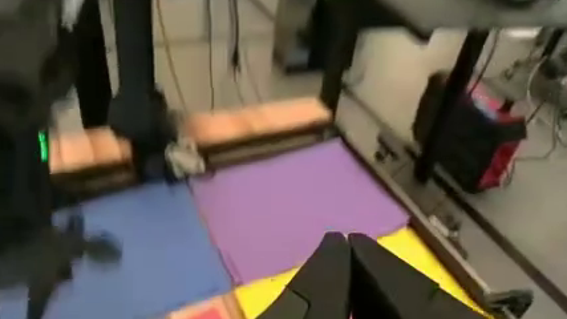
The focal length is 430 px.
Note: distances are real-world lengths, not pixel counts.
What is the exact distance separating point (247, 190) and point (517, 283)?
1.35 m

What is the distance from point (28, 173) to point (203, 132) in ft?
1.62

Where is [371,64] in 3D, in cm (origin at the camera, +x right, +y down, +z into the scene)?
(62.3, -66.5, 301.9)

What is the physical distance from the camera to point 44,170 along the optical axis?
41.3 cm

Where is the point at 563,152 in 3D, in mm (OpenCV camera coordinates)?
(1618, -44, 2366)

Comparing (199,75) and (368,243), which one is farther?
(199,75)

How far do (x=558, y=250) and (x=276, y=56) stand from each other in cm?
199.0

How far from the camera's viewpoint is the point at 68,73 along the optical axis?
1.381 ft

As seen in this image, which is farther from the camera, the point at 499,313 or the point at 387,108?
the point at 387,108

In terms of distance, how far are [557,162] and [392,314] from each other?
266.8cm

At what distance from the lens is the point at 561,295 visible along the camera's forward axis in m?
1.56

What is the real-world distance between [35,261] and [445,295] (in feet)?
1.29

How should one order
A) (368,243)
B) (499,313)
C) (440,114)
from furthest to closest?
1. (440,114)
2. (499,313)
3. (368,243)

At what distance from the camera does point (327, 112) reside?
3.223 ft

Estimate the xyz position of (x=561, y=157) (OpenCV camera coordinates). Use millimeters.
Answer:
(1575, -13, 2325)

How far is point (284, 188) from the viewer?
0.77 meters

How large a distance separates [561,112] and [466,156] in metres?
1.30

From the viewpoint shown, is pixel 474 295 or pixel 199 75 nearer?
pixel 474 295

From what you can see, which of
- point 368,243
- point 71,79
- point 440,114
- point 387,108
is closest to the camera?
point 368,243

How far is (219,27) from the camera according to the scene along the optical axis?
3182 mm

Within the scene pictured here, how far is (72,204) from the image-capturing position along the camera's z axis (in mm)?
693

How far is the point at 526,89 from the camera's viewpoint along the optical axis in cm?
295.4

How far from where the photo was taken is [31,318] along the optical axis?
43.5 centimetres
